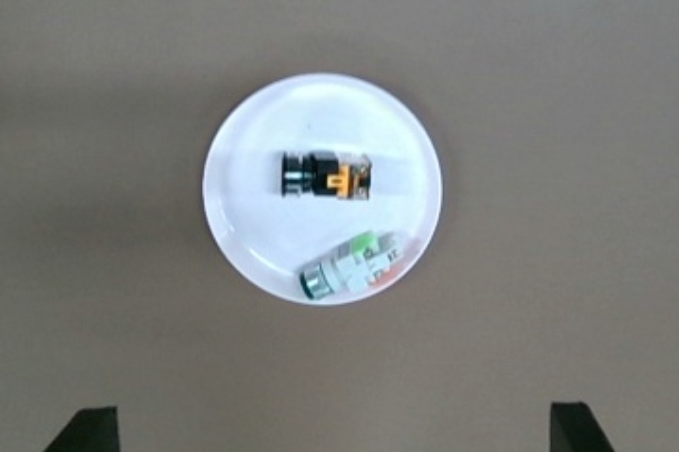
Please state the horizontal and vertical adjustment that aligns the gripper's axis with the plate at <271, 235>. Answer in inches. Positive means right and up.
[-2.9, -2.2]

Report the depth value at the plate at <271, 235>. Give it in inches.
23.2

